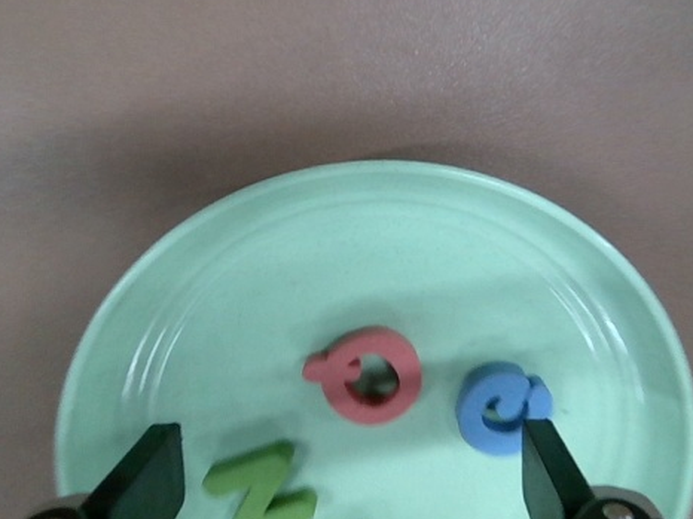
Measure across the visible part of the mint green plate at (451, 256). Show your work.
Actual span ≈ 18.3 cm
Edge pixels: (72, 368), (687, 368)
Apparent span = 687 - 72 = 615 px
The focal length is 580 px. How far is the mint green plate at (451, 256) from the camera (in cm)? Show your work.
Distance = focal length * actual span / apparent span = 580 * 18.3 / 615 = 17.3 cm
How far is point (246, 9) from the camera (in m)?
0.172
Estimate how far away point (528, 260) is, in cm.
18.1
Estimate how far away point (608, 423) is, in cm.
19.3
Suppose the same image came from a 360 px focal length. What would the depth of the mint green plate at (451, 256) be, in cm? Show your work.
Distance = focal length * actual span / apparent span = 360 * 18.3 / 615 = 10.7 cm
